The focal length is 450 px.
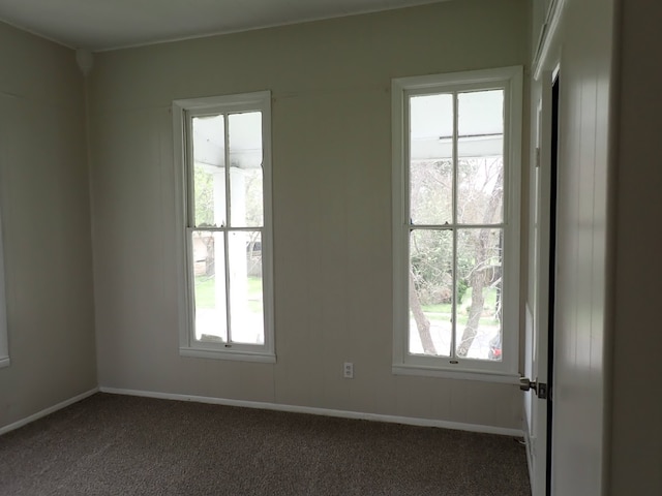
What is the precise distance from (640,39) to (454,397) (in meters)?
2.78

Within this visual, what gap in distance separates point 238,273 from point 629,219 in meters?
3.07

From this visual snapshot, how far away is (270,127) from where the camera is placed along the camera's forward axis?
3322 millimetres

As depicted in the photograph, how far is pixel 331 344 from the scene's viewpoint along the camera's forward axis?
10.8 feet

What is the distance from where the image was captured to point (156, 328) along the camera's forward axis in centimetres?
370

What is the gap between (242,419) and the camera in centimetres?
329

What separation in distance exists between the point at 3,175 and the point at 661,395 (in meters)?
3.76

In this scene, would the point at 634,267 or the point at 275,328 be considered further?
the point at 275,328

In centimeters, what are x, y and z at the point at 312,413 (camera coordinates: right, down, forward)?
(-13, 123, 336)

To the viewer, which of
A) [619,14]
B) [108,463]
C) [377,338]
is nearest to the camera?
[619,14]

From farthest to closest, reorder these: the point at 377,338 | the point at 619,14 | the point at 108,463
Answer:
the point at 377,338, the point at 108,463, the point at 619,14

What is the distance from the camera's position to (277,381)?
11.3 ft

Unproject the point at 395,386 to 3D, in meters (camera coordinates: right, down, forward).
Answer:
(0.46, 0.98, 3.20)

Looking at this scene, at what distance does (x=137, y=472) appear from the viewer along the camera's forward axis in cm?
260

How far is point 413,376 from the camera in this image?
124 inches

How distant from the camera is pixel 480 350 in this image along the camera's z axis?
307 cm

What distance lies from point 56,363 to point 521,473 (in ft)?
11.1

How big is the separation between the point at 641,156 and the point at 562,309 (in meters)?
0.65

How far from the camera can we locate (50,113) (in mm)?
3457

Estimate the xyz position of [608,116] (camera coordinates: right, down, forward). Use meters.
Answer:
(0.44, -0.21, 0.71)

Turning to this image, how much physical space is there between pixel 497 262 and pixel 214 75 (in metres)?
2.48

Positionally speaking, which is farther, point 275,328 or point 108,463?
point 275,328

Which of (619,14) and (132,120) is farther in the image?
(132,120)
